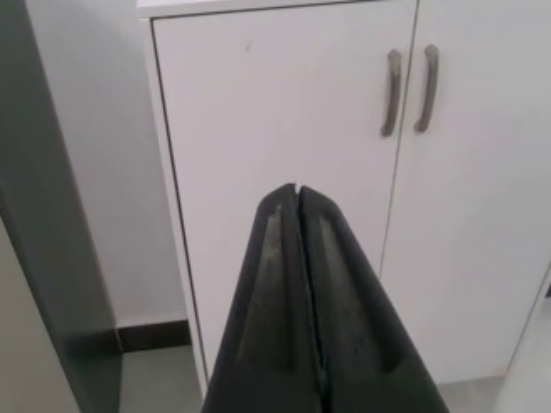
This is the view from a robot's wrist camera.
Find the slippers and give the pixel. This photo doesn't show any slippers.
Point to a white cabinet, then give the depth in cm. <391, 154>, 54.8 cm
